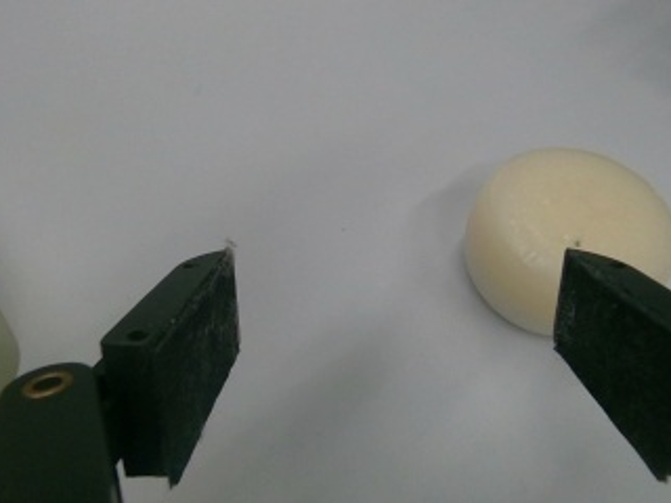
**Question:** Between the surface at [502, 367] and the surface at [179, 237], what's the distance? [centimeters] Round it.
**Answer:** 13 centimeters

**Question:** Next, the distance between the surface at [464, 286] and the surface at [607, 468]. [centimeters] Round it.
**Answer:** roughly 7 centimeters

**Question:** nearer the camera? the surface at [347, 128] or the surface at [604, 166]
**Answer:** The surface at [604, 166] is closer to the camera.

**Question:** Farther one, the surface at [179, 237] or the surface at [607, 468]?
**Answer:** My answer is the surface at [179, 237].

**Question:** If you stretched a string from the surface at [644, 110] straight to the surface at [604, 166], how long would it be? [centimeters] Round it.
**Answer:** Around 10 centimeters, point to point.

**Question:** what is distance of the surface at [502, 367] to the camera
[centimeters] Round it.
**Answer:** It's 15 centimeters away.

